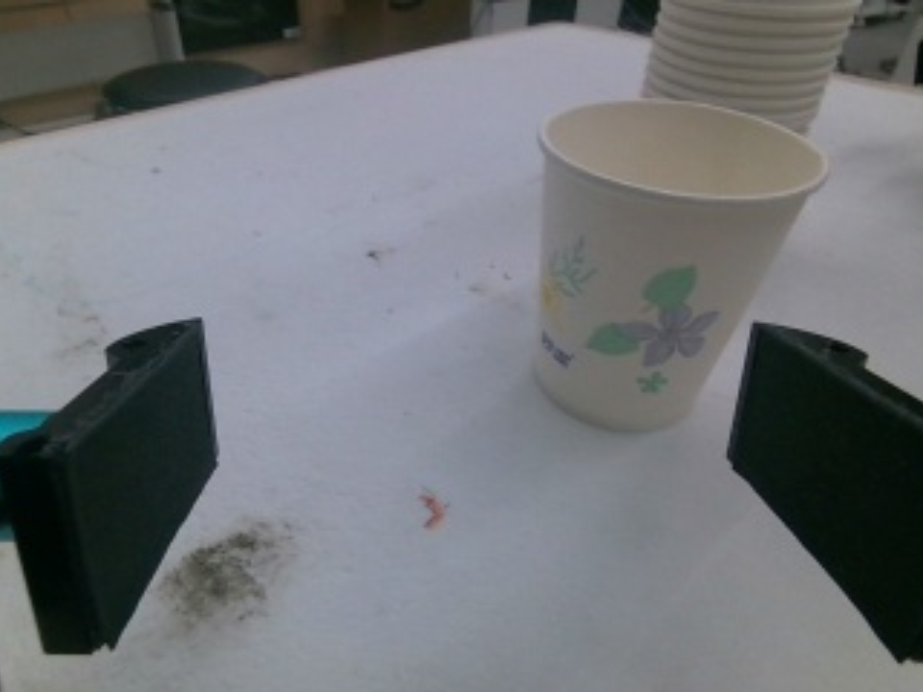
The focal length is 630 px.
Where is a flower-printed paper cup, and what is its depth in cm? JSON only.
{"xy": [659, 309], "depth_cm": 16.4}
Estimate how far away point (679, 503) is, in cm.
17.1
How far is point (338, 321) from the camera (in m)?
0.237
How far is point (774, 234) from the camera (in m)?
0.152
